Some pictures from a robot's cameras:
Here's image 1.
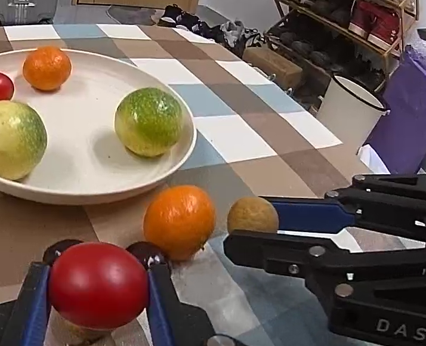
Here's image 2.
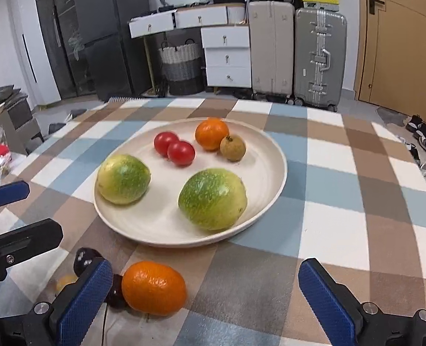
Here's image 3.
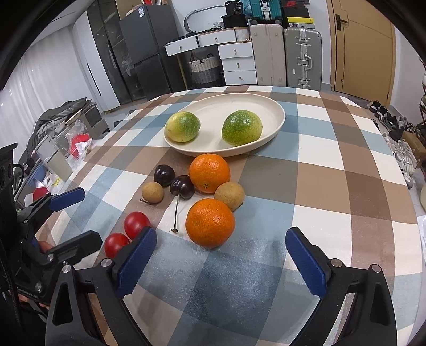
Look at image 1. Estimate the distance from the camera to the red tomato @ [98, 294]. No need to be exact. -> approx. 103 millimeters
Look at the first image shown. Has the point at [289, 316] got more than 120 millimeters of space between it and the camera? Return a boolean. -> true
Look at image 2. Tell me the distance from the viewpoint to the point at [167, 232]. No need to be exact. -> approx. 190 millimeters
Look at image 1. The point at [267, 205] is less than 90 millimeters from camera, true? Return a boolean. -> false
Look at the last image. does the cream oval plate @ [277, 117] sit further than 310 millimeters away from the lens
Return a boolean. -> false
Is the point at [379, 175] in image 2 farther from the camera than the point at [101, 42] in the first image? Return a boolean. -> false
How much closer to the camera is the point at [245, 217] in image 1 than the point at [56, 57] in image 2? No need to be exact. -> 1830 millimeters
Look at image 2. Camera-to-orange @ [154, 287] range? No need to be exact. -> approx. 120 millimeters
